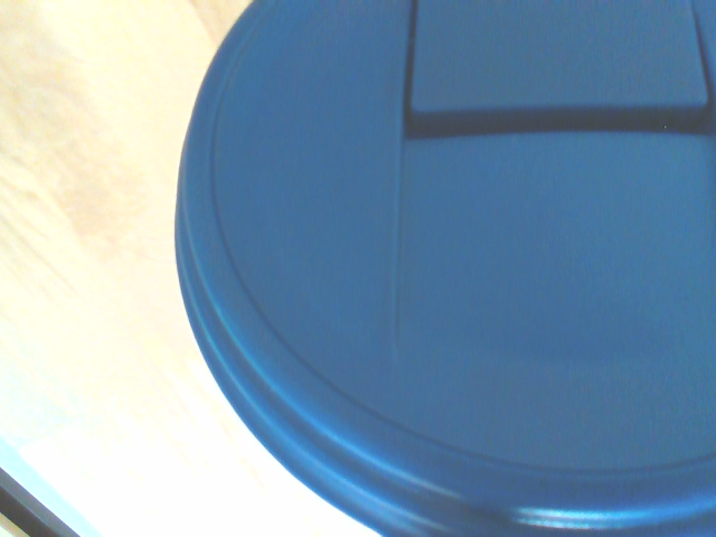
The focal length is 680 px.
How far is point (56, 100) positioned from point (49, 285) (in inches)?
3.84

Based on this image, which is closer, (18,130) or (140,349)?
(18,130)

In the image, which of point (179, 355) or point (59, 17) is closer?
point (59, 17)

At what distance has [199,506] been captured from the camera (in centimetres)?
44.2

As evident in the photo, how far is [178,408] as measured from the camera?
0.41 m

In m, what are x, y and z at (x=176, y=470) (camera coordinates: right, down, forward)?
(-0.114, 0.129, 0.425)

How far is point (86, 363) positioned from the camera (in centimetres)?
37.9

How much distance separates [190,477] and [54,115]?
0.23m

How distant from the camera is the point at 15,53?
12.13 inches

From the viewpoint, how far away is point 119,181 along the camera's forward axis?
340 mm

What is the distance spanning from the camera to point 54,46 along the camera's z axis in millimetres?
310

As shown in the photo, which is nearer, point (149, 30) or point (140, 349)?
point (149, 30)

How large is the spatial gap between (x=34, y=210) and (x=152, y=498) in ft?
0.66

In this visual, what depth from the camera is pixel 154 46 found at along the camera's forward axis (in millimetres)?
315

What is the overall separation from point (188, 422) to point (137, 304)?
0.280ft

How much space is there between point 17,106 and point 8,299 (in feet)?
0.33

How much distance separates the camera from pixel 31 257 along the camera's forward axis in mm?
348

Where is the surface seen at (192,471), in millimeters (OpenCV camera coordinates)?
(-104, 131, 428)

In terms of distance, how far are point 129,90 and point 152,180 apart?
0.148ft

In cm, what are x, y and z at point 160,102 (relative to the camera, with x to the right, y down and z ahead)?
(-9.6, -7.7, 32.8)

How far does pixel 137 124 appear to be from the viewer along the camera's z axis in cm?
33.1
